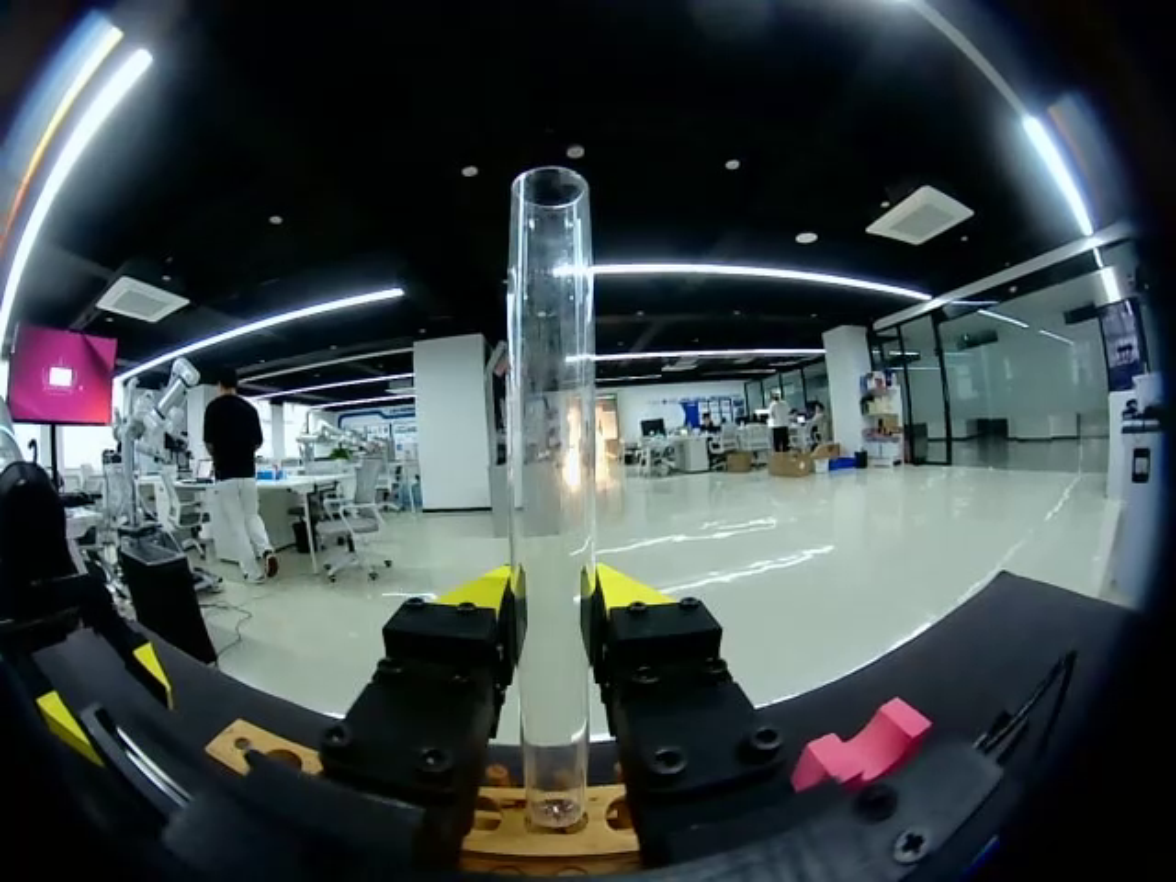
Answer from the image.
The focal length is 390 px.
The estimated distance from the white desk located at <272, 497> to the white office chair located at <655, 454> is 4.860 m.
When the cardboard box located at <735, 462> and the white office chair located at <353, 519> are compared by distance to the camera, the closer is the white office chair.
